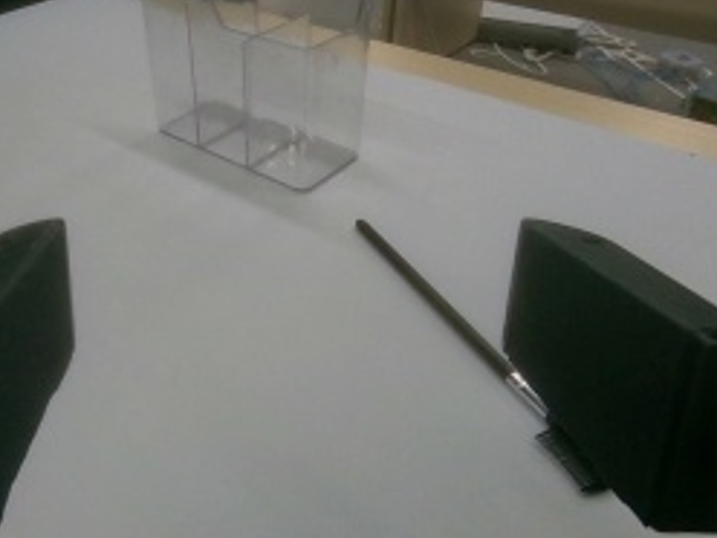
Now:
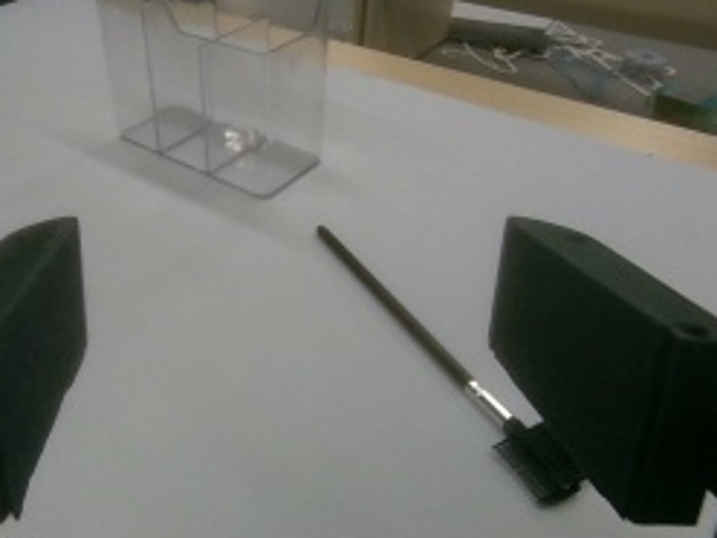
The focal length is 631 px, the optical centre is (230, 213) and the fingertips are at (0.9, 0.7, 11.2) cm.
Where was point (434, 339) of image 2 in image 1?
[477, 333]
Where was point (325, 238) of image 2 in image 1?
[364, 232]
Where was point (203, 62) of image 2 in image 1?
[246, 58]
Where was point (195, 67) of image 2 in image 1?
[237, 63]
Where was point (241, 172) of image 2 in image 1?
[281, 166]
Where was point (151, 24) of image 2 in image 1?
[195, 20]
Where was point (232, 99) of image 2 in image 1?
[273, 95]
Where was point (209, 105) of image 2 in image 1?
[250, 101]
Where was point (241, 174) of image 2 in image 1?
[281, 169]
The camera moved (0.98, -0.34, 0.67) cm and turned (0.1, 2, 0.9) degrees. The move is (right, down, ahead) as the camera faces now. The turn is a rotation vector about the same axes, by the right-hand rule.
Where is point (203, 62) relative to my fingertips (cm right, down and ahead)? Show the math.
Match in image 1: (246, 58)
Lens distortion: small
Corrected for the turn = (246, 58) rotated by (-0.1, -2, -0.9) degrees = (222, 59)
Disparity in x = 222 - 203 = 19 px
Pixels from centre = 222 - 230 = -8 px
Depth = (focal length * move right - pixels from centre * move ahead) / disparity = (631 * 0.98 - (-8) * 0.67) / 19 = (618.38 - (-5.36)) / 19 = 623.74 / 19 = 32.8 cm
Right of the camera = (x - centre x) * depth / focal length = (203 - 230) * 32.8 / 631 = -1.4 cm
Down from the camera = (y - centre y) * depth / focal length = (62 - 213) * 32.8 / 631 = -7.8 cm
Offset = (right, down, depth) - fingertips = (-1.4, -7.8, 32.8) - (0.9, 0.7, 11.2) = (-2.3, -8.5, 21.6) cm
Is that point where the fingertips would close? no
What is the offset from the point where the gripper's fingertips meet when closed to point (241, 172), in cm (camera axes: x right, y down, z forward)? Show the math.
Match in image 1: (281, 166)
Lens distortion: small
Corrected for the turn = (281, 166) rotated by (-0.1, -2, -0.9) degrees = (258, 167)
Disparity in x = 258 - 241 = 17 px
Pixels from centre = 258 - 230 = 28 px
Depth = (focal length * move right - pixels from centre * move ahead) / disparity = (631 * 0.98 - 28 * 0.67) / 17 = (618.38 - 18.76) / 17 = 599.62 / 17 = 35.3 cm
Right of the camera = (x - centre x) * depth / focal length = (241 - 230) * 35.3 / 631 = 0.6 cm
Down from the camera = (y - centre y) * depth / focal length = (172 - 213) * 35.3 / 631 = -2.3 cm
Offset = (right, down, depth) - fingertips = (0.6, -2.3, 35.3) - (0.9, 0.7, 11.2) = (-0.3, -3.0, 24.1) cm
Is that point where the fingertips would close? no
